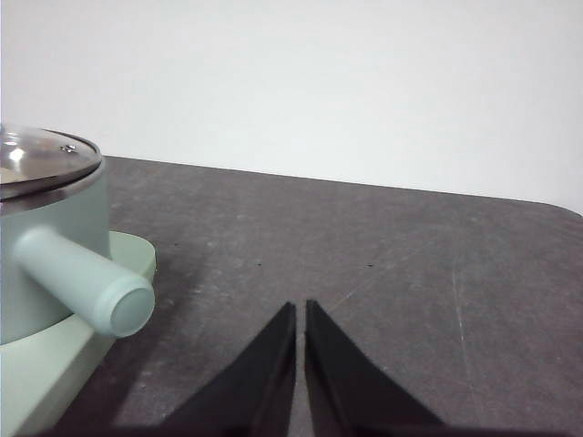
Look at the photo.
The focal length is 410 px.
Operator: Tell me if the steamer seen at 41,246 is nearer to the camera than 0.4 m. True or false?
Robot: true
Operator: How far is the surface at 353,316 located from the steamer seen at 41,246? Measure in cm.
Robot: approx. 26.1 cm
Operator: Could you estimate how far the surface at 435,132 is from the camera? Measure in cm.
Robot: approx. 70.1 cm
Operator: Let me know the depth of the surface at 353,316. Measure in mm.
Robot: approx. 384 mm
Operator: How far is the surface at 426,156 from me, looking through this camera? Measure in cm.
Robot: approx. 72.0 cm
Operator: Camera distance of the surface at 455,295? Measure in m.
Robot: approx. 0.433 m
